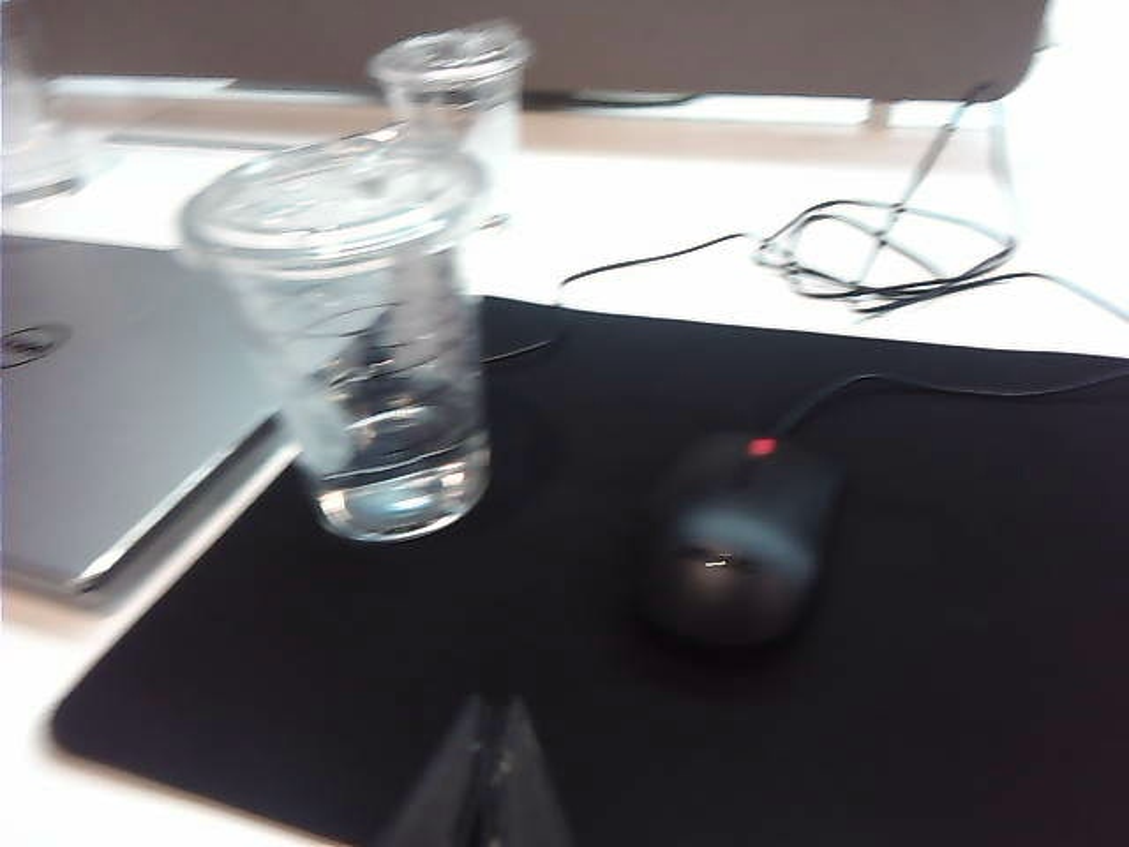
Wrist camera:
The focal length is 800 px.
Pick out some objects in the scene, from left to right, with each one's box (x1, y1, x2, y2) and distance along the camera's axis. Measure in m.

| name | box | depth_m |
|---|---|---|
| silver laptop | [0, 238, 273, 596] | 0.371 |
| clear plastic cup | [0, 0, 85, 203] | 0.622 |
| black mouse pad | [55, 314, 1129, 847] | 0.238 |
| clear plastic cup | [182, 138, 489, 540] | 0.221 |
| clear plastic cup | [369, 21, 531, 219] | 0.462 |
| black cable | [522, 90, 700, 111] | 0.749 |
| black computer mouse | [640, 434, 841, 646] | 0.256 |
| black cable | [771, 369, 1129, 438] | 0.342 |
| black cable | [856, 272, 1129, 321] | 0.428 |

